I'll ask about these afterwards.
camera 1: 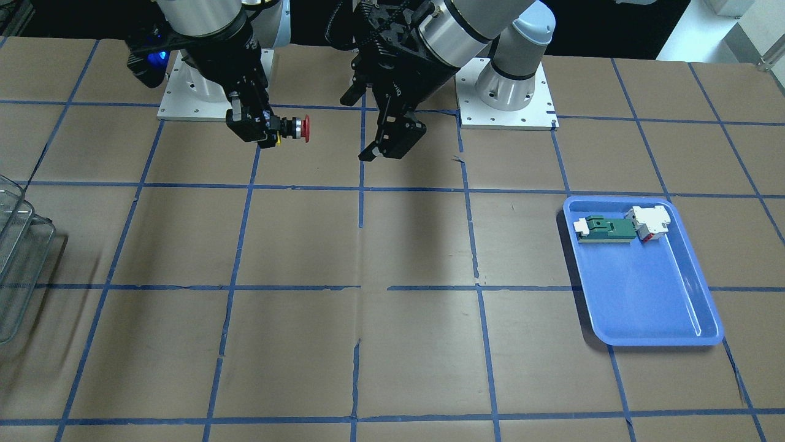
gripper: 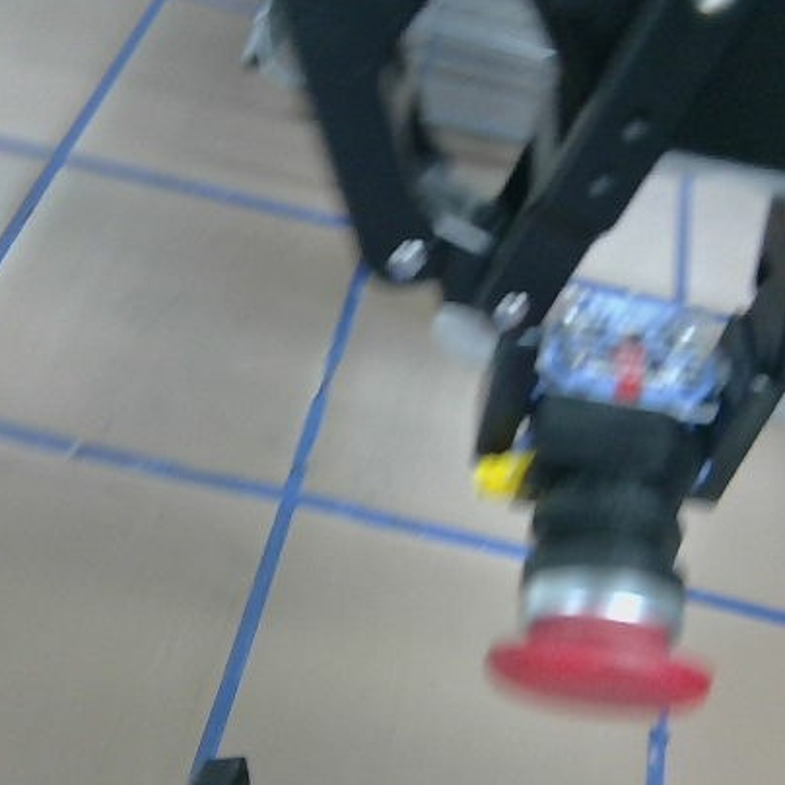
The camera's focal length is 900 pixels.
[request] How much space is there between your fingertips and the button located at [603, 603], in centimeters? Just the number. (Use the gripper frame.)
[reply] 4.1
